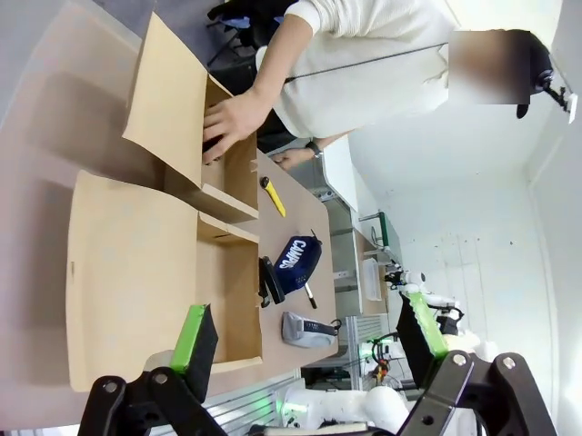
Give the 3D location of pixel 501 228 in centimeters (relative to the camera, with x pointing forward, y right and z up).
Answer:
(342.4, 254.5, -6.8)

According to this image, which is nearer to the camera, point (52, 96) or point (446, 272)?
point (52, 96)

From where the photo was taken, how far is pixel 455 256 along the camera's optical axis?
3.584 metres

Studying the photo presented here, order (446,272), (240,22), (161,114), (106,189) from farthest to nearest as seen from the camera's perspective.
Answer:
(446,272) → (240,22) → (161,114) → (106,189)

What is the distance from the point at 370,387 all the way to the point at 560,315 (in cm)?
256.3

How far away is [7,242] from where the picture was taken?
0.902ft

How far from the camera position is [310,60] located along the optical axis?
814 mm

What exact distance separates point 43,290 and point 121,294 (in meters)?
0.108

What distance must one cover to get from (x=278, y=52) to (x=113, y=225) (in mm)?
492

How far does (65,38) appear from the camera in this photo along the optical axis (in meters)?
0.360

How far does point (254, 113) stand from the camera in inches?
23.64

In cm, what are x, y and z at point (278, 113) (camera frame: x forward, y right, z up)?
(96.4, -3.7, 33.0)

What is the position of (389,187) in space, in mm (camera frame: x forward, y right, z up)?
(3990, 1237, 442)

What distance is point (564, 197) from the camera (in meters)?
2.634

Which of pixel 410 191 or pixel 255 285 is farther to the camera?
pixel 410 191

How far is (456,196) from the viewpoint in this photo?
3.780 m

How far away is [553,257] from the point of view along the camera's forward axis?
2.906 m

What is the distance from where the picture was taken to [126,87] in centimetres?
48.1

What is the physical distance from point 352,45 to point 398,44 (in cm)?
12.1

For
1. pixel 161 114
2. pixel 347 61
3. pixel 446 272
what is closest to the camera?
pixel 161 114

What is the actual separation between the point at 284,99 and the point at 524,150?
11.517 ft

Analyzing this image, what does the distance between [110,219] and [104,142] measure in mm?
168
